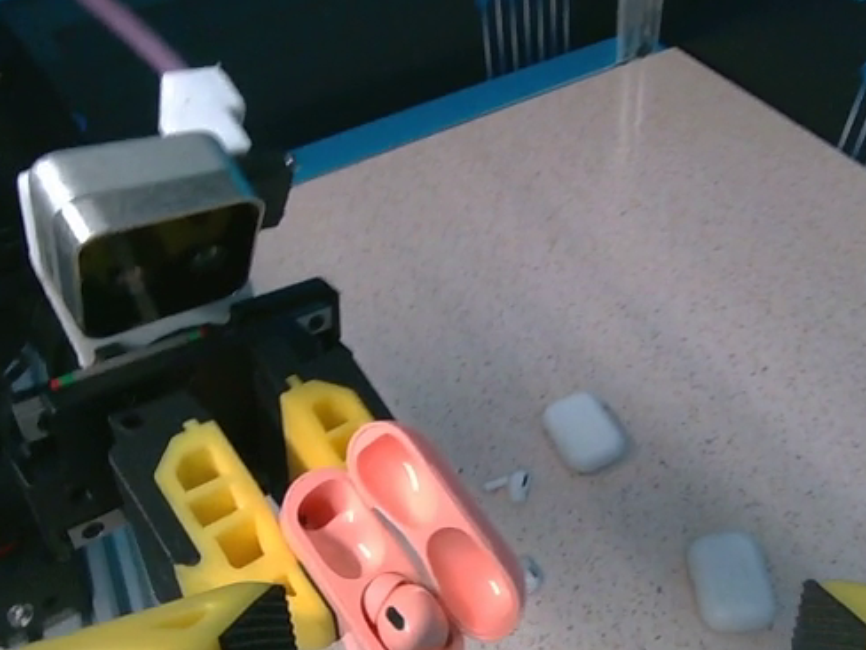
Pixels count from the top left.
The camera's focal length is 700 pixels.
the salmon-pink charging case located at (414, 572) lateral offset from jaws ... left by 3.1 centimeters
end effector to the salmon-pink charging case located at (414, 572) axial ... 6.0 centimeters
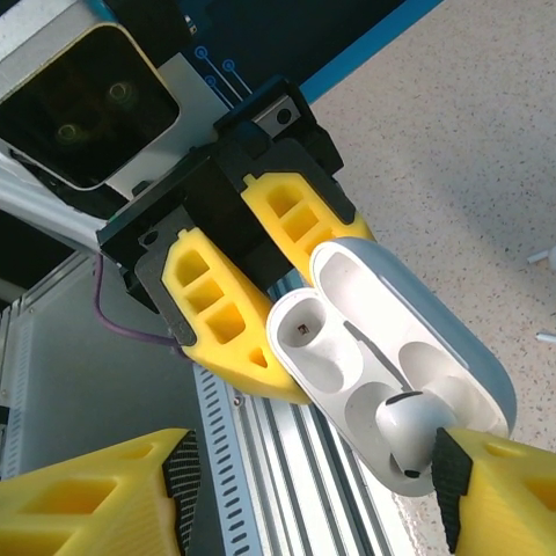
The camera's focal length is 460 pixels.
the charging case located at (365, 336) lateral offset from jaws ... right by 1.2 centimeters
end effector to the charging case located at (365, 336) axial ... 2.6 centimeters
